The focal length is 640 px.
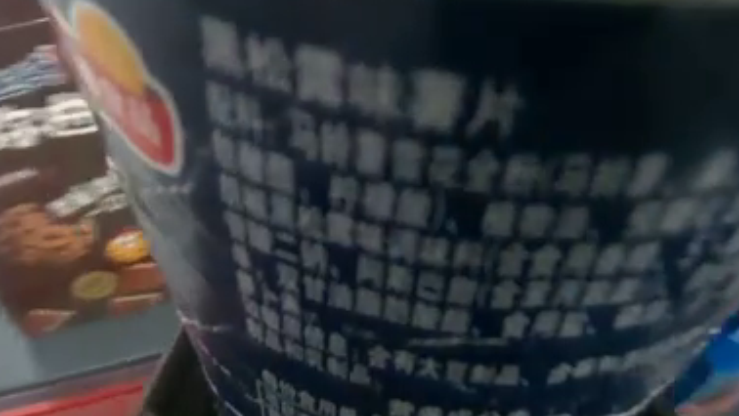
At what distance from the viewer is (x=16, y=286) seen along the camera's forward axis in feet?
0.81

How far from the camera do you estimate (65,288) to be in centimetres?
25.8

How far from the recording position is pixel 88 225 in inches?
9.41

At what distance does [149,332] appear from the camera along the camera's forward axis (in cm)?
28.0

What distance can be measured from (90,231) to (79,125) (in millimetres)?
50

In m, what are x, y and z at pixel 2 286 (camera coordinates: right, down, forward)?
(-0.145, 0.031, 0.243)

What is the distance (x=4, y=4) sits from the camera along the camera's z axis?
18.8cm

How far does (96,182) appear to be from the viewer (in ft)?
0.74

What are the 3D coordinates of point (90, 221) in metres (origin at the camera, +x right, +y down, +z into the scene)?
(-0.105, 0.005, 0.238)

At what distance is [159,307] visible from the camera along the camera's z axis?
29.0 cm

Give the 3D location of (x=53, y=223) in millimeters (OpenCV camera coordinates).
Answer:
(-117, 6, 231)

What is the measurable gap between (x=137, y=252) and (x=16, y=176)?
6.1 centimetres

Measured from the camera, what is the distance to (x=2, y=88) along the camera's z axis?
190mm

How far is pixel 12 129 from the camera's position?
20.0 cm

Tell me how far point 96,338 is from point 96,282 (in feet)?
0.10
